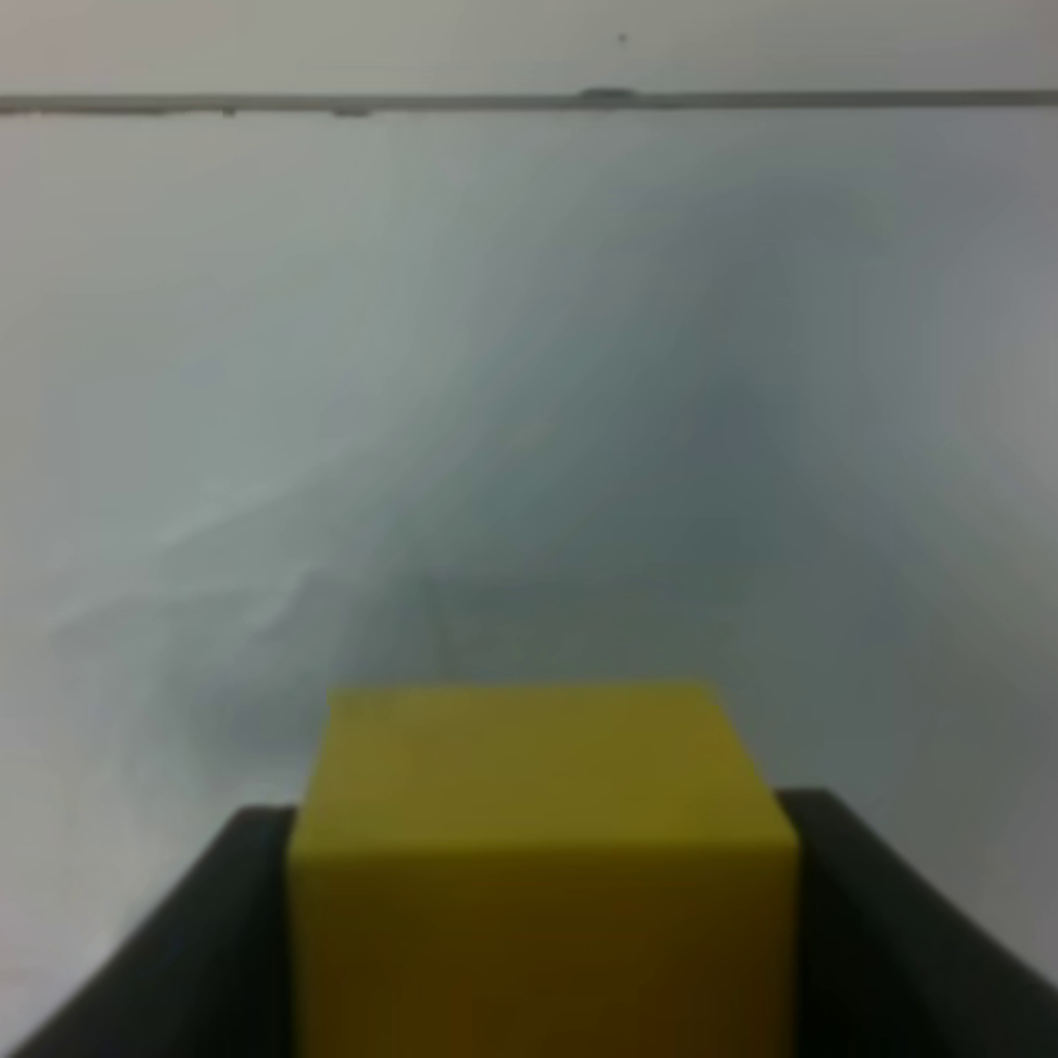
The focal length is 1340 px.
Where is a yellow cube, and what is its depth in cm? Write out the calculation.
Position in the image: (538, 871)
Endpoints: (289, 871), (796, 871)
Size in pixels = 796 - 289 = 507 px
True size ~ 4.2 cm
Distance from the camera = focal length * true size / size in pixels = 1340 * 4.2 / 507 = 11.1 cm
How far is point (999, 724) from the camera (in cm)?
19.7
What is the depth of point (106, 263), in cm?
20.1
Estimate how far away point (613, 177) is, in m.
0.198
